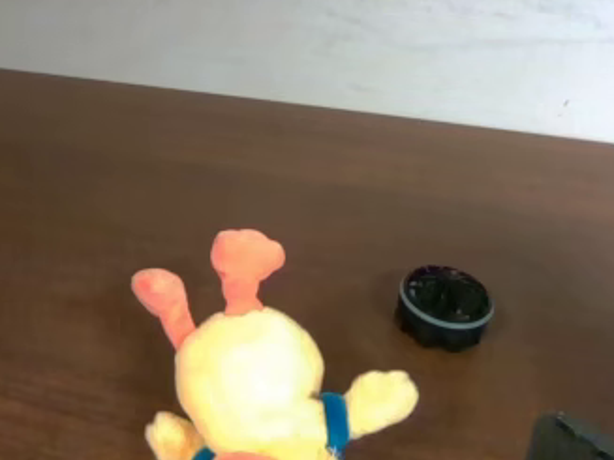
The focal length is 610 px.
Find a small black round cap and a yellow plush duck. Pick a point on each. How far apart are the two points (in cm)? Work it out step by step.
Small black round cap: at (447, 306), depth ≈ 35.4 cm
Yellow plush duck: at (254, 455), depth ≈ 22.5 cm
Difference in the image plane ≈ 12.1 cm
Depth difference = 35.4 - 22.5 = 12.9 cm
Straight-line distance = √(difference in the image plane² + depth difference²) = √(12.1² + 12.9²) = 17.7 cm
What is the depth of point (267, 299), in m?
0.378
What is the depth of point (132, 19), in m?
0.622
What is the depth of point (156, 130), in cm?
56.5
